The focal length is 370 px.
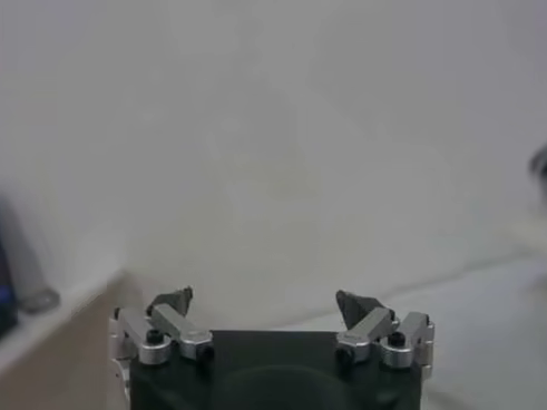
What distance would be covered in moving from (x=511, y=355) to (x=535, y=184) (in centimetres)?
31.1

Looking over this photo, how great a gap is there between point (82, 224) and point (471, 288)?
674 millimetres

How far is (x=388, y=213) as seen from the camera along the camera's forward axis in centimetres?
61.3

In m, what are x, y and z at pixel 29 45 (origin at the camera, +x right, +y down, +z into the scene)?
(-0.449, -0.294, 0.648)

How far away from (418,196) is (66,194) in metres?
0.644

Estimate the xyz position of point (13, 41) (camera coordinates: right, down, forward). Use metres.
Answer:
(-0.478, -0.301, 0.646)

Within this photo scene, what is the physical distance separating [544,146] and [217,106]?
0.505m

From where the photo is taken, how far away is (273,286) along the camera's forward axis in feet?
2.175

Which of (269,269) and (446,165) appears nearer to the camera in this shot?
(446,165)

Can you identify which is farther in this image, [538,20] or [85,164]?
[85,164]

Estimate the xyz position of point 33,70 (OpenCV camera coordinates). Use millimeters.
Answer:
(-444, -249, 652)

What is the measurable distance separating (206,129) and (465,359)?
0.494 meters

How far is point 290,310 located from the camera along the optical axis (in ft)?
2.184

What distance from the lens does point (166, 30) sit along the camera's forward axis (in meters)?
0.623

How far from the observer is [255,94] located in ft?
2.017

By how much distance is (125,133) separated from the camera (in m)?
0.658

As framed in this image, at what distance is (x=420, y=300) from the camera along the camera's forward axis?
54.0cm

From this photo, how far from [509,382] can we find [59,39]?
2.683ft

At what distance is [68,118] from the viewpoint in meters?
0.670

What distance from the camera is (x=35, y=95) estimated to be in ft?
2.148

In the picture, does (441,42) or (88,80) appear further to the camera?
(88,80)
